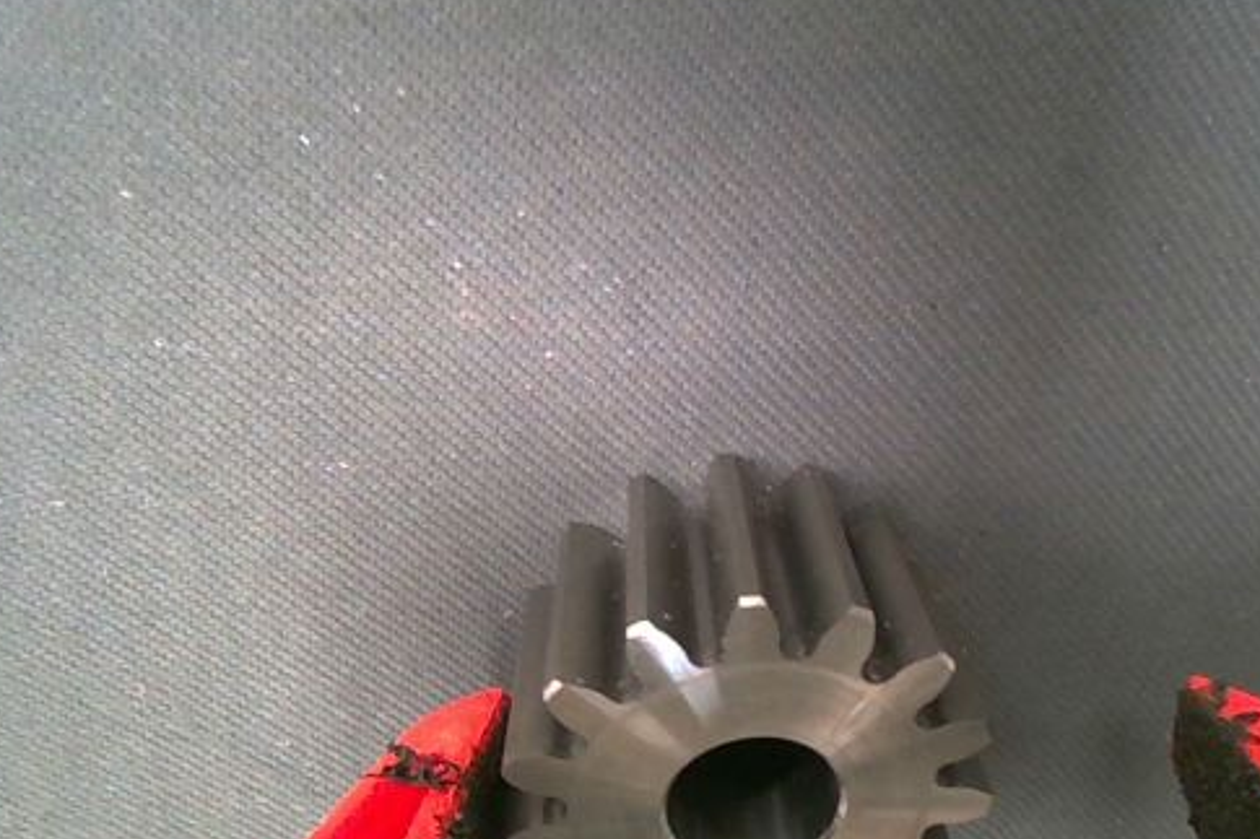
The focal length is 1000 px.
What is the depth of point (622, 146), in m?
0.08
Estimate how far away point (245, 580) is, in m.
0.10
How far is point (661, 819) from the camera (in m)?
0.08
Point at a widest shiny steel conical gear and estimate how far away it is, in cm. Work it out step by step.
Location: (694, 749)
Endpoints: (509, 727), (973, 693)
Apparent size = √((973 − 509)² + (727 − 693)²) = 465 px
Actual size ≈ 3.8 cm
Depth = focal length × actual size ÷ apparent size = 1000 × 3.8 ÷ 465 = 8.2 cm
